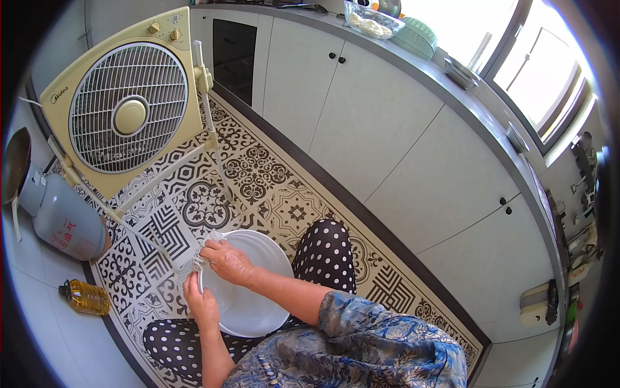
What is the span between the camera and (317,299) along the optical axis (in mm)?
345

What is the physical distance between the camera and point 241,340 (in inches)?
17.05

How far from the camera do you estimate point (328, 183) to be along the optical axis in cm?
113.7

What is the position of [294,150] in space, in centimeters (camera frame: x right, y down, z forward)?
(-7.2, -29.5, 121.2)

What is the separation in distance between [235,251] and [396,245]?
0.857 metres

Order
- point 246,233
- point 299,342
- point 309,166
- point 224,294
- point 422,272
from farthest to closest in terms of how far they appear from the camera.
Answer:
point 309,166, point 422,272, point 224,294, point 246,233, point 299,342

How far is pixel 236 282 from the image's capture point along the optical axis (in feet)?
1.236

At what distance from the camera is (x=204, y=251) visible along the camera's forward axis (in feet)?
1.276

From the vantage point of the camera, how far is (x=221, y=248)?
0.399 metres

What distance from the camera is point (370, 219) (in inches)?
40.96

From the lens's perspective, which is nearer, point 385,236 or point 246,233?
point 246,233

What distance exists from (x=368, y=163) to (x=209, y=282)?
925mm

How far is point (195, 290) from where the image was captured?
13.59 inches

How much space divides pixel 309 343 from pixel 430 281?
3.136 feet

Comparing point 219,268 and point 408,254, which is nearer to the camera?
point 219,268

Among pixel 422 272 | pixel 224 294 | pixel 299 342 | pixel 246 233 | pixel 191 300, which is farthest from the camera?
pixel 422 272

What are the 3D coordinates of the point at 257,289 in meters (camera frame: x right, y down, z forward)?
(-0.098, 0.186, 0.371)

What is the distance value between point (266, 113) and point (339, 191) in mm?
680

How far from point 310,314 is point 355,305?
9.7 centimetres

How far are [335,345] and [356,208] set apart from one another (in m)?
0.857

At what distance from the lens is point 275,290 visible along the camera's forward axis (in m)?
0.364

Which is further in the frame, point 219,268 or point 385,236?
point 385,236

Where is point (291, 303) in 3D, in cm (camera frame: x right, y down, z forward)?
(-2.7, 20.6, 35.3)
